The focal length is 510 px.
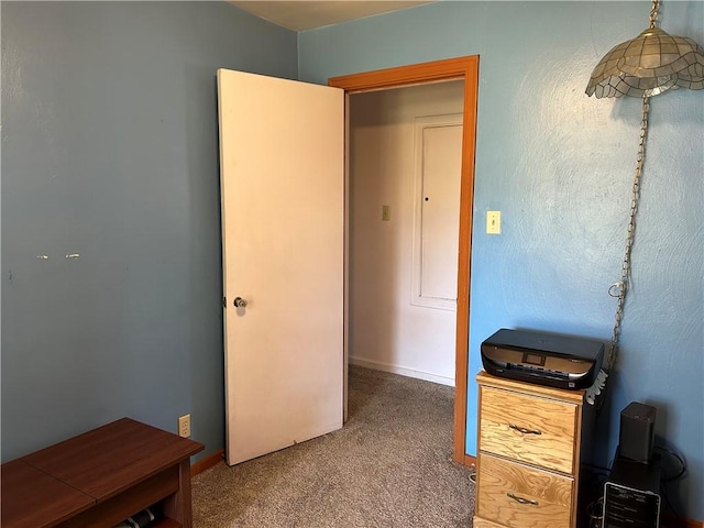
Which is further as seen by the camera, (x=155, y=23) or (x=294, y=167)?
(x=294, y=167)

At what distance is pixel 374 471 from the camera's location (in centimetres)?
252

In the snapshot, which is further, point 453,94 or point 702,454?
point 453,94

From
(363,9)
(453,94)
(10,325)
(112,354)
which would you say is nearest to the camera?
(10,325)

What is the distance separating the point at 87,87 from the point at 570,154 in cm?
195

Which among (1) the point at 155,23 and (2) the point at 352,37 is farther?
(2) the point at 352,37

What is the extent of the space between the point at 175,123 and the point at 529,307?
5.85 ft

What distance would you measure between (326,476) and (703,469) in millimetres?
1589

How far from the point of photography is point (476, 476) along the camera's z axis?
2027 mm

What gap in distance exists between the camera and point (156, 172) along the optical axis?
86.3 inches

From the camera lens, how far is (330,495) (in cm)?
231

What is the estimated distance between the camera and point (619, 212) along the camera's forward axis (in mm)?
2105

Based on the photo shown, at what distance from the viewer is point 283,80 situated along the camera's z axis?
2510 millimetres

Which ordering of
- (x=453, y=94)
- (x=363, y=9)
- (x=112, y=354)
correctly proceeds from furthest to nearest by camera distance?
(x=453, y=94) → (x=363, y=9) → (x=112, y=354)

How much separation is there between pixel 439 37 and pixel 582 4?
635mm

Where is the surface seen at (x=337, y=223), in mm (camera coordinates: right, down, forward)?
(-82, -221, 2830)

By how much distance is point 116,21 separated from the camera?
200 centimetres

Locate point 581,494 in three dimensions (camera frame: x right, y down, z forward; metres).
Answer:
(0.86, 0.86, 1.93)

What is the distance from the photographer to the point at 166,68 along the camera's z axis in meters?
2.20

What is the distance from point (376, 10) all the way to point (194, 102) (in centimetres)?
102

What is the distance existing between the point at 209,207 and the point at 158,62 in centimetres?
66

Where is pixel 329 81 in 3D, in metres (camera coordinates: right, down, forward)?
(-0.12, -1.01, 2.84)

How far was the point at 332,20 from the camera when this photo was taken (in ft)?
8.85
